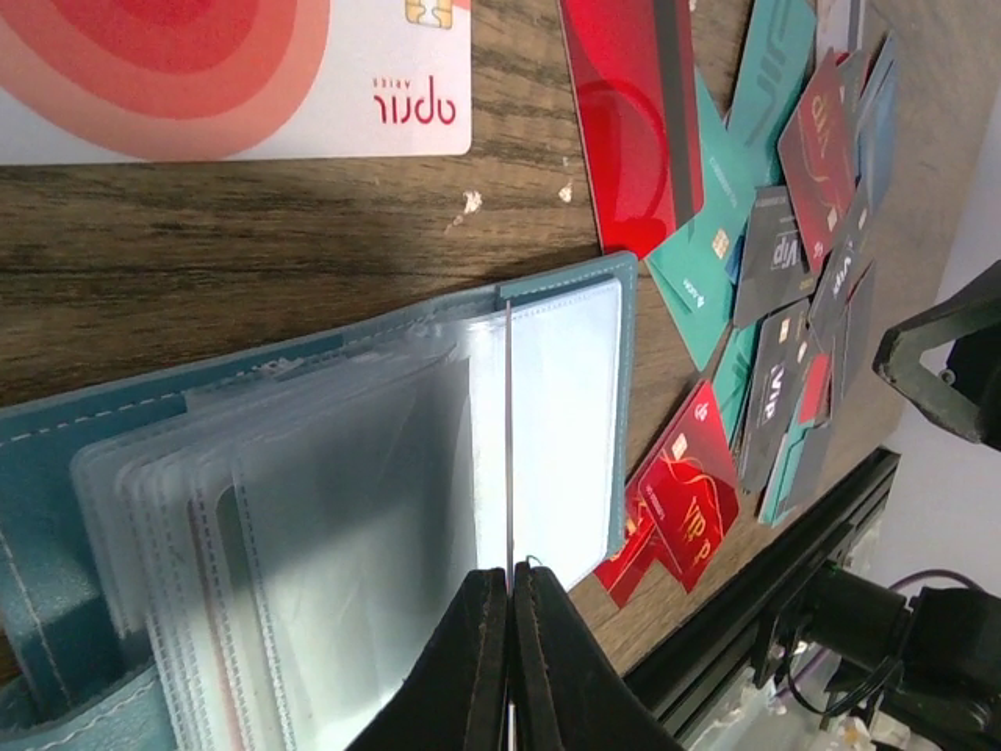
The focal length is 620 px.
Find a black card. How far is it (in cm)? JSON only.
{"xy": [776, 277], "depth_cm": 26.9}
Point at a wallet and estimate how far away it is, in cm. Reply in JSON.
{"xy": [338, 457], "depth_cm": 9.9}
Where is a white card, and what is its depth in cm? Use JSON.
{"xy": [105, 79], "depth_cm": 8.1}
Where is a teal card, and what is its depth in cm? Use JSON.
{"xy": [779, 47], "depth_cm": 21.8}
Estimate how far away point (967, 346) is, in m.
0.222
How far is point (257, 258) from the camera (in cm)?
10.3
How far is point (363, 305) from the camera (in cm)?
12.1
